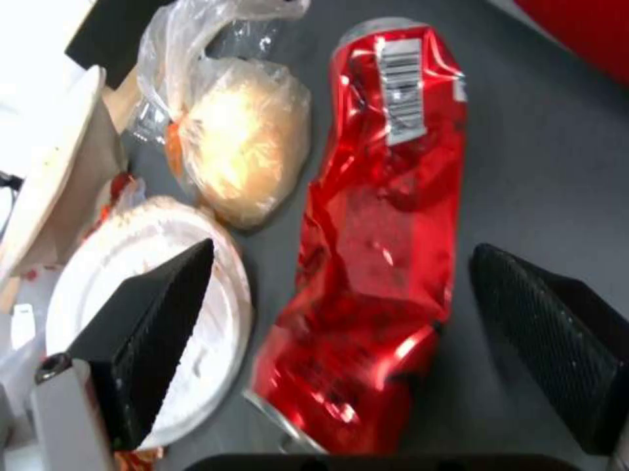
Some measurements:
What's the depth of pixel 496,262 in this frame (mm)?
107 mm.
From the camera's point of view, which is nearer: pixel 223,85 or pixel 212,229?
Pixel 212,229.
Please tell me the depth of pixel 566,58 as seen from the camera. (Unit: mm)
132 mm.
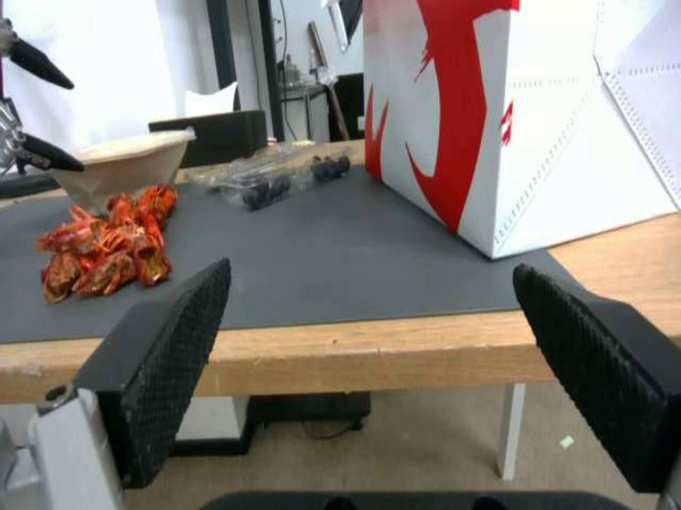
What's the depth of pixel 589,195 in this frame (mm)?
276 mm.
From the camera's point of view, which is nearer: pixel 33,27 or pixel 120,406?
Pixel 120,406.
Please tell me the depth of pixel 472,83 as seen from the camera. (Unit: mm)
253 mm.
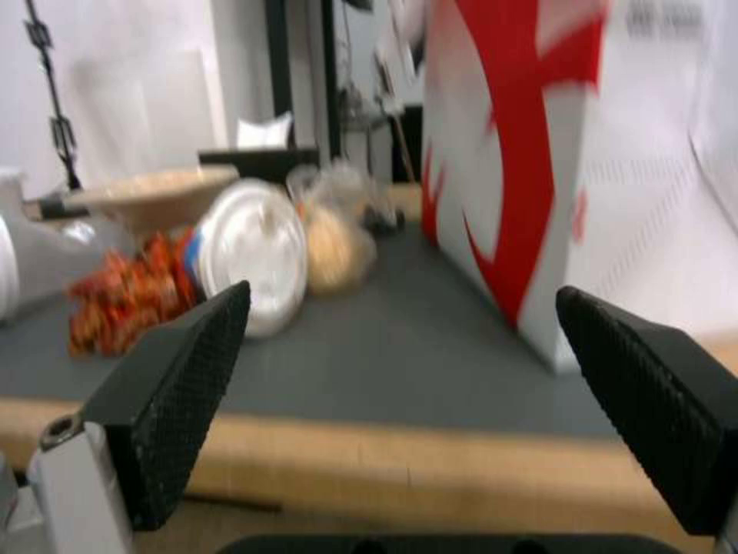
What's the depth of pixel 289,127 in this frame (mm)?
836 mm.
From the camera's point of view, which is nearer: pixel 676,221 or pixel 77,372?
Pixel 676,221.
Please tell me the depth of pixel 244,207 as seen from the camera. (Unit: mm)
284 mm.
